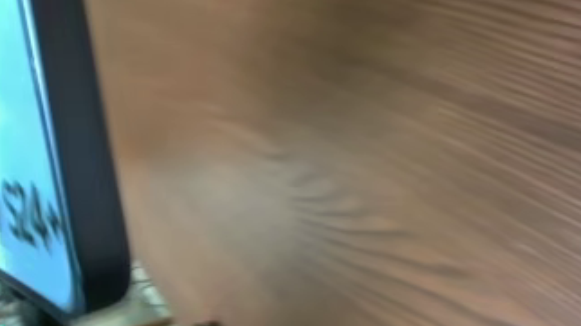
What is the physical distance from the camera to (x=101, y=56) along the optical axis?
2.701 ft

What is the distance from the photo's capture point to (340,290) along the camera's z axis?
16.24 inches

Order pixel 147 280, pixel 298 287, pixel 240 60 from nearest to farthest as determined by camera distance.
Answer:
1. pixel 298 287
2. pixel 240 60
3. pixel 147 280

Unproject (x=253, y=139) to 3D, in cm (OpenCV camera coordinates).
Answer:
(-3.3, -2.0, 49.8)

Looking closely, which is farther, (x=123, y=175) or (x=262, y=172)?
(x=123, y=175)

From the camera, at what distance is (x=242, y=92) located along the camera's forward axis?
0.511 meters

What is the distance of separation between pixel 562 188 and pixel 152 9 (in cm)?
51.4

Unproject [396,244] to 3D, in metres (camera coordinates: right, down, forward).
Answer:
(0.063, 0.050, 0.371)

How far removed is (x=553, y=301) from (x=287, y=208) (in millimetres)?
211

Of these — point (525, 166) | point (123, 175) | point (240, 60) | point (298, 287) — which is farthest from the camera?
point (123, 175)

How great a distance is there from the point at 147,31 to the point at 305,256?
0.381m

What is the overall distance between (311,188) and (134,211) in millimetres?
363

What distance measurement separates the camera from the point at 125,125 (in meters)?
0.748

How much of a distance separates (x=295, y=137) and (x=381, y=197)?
9.8 cm

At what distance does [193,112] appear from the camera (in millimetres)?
585

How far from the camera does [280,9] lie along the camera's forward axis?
0.464 meters

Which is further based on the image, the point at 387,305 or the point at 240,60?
the point at 240,60

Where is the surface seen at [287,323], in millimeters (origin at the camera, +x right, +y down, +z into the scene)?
(-3, 126, 462)

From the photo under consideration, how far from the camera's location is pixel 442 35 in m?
0.340

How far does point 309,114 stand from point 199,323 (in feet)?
0.878

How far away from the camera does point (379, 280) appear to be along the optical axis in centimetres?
38.2

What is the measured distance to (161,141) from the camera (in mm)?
654

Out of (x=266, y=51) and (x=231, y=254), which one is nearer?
(x=266, y=51)
